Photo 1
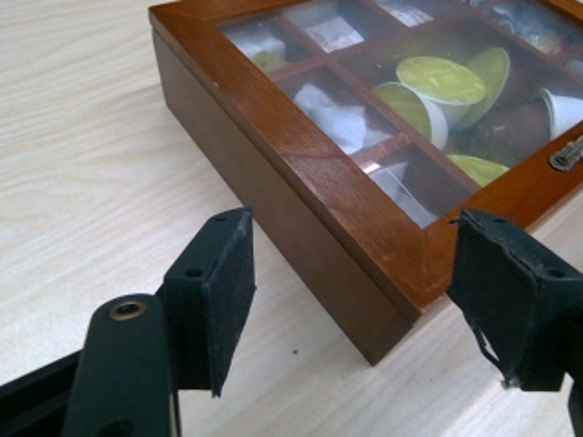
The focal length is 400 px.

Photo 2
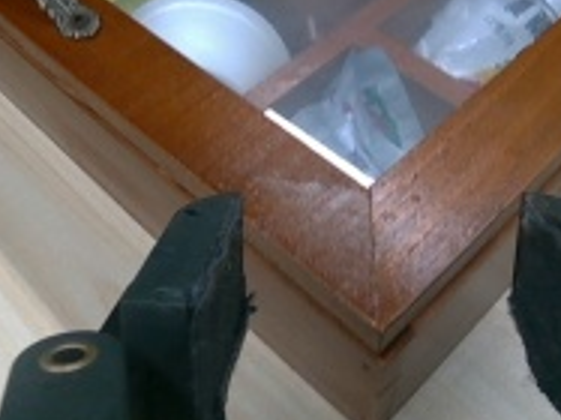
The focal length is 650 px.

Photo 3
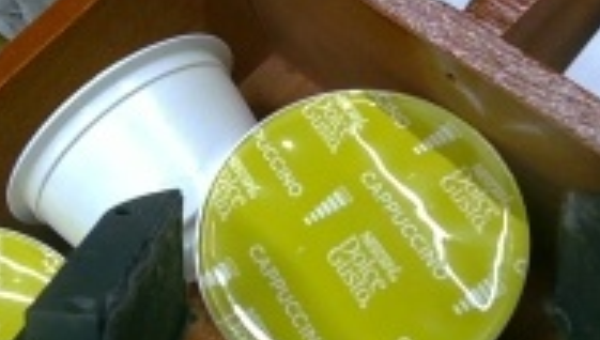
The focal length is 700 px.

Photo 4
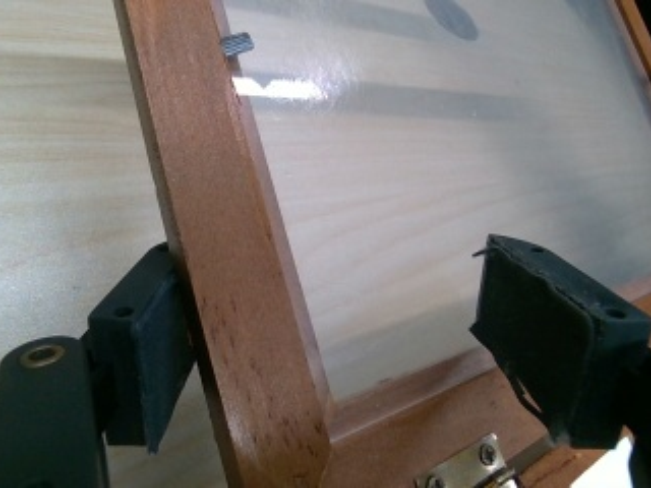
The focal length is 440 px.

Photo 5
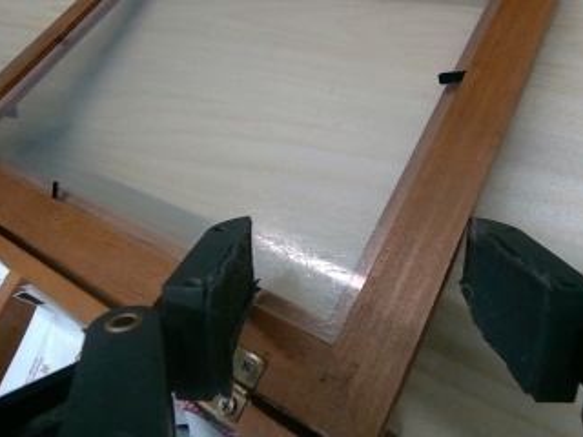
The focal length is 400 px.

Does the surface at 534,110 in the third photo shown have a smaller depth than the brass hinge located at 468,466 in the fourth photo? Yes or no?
no

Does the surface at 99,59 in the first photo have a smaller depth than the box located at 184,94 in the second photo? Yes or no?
no

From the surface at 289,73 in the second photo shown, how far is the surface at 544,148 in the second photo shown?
6 centimeters

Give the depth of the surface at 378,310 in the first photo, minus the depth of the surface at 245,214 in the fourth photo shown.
6 centimeters

